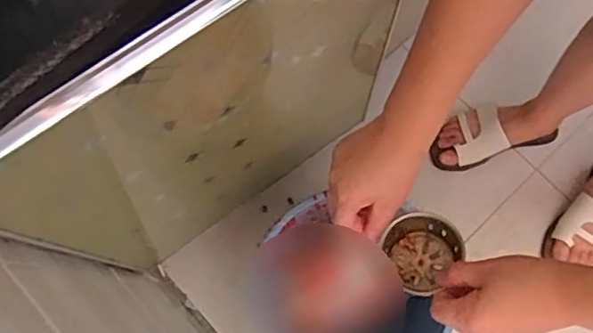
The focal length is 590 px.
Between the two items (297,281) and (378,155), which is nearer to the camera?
(378,155)

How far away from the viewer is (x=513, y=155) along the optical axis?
105.1cm

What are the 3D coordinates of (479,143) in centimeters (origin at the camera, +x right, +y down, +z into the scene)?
(32.0, -4.0, 102.5)

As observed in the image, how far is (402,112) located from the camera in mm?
474

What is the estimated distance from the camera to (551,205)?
3.367ft

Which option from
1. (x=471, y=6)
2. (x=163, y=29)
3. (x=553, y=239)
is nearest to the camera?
(x=163, y=29)

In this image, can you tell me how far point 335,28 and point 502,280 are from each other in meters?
0.712

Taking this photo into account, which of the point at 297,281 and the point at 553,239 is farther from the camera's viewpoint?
the point at 553,239

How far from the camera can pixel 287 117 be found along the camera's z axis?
43.03 inches

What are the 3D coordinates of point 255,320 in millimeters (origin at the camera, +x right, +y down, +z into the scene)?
(-61, 229, 877)

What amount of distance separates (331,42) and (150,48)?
0.740 metres

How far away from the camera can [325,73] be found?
3.598 ft

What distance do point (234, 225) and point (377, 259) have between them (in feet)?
0.965

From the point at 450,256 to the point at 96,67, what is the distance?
362 mm

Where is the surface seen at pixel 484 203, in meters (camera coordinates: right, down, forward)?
(0.335, 0.066, 1.043)

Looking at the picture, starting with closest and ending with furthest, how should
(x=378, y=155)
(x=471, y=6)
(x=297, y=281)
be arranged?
(x=471, y=6) < (x=378, y=155) < (x=297, y=281)

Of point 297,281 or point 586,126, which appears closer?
point 297,281

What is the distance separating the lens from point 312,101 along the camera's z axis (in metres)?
1.104

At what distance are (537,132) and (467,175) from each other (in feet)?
0.459

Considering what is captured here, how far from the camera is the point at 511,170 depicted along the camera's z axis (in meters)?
1.052

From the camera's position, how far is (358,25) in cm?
108.1

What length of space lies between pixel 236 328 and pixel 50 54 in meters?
0.650

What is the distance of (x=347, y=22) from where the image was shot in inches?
42.12
